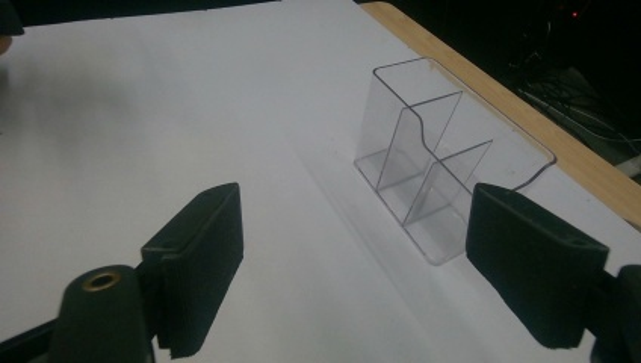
Input: Estimate the distance that separates point (563, 331) and the organizer near (422, 165).
Output: Going straight from point (563, 331) to the organizer near (422, 165) covers 17.3 cm.
Input: Let me know the depth of the organizer near (422, 165).
Output: Looking through the camera, the organizer near (422, 165) is about 23.4 cm away.
Input: Point (227, 102) — depth?
Output: Seen from the camera, point (227, 102) lies at a depth of 37.2 cm.
Input: What depth does the camera see point (563, 331) at?
Output: From the look of it, point (563, 331) is 6.7 cm from the camera.
Input: point (30, 123) vs point (292, 338), which is further away
Output: Comparing point (292, 338) and point (30, 123), the more distant object is point (30, 123).
Input: Could you tell me how far apart point (99, 18) and point (30, 123) really are?
Output: The estimated distance from point (30, 123) to point (99, 18) is 25.2 cm.
Input: I'd like the distance from the camera to point (224, 109).
Output: In camera coordinates, point (224, 109) has a depth of 36.4 cm.
